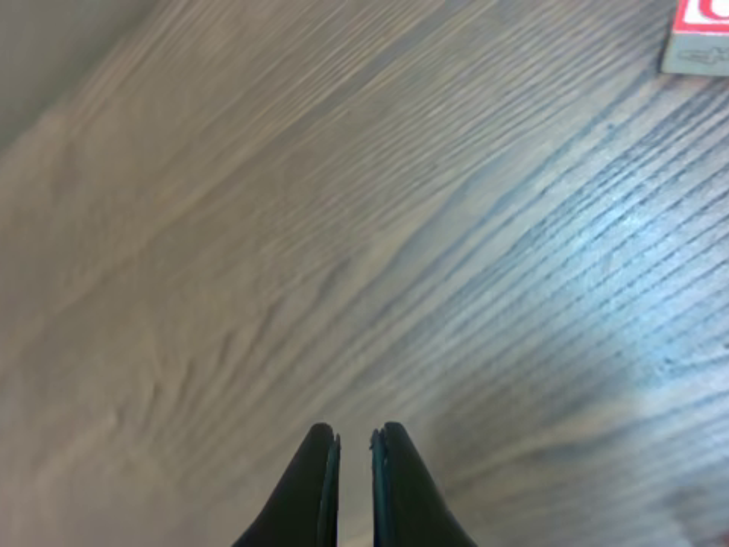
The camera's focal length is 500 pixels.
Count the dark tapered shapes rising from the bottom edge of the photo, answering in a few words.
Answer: two
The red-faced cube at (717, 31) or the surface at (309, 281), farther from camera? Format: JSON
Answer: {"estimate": "surface at (309, 281)"}
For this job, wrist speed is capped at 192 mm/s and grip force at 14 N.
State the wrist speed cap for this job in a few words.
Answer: 192 mm/s
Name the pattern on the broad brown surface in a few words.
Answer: wood grain lines
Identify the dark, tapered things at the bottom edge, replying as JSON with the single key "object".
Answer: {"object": "gripper jaws"}
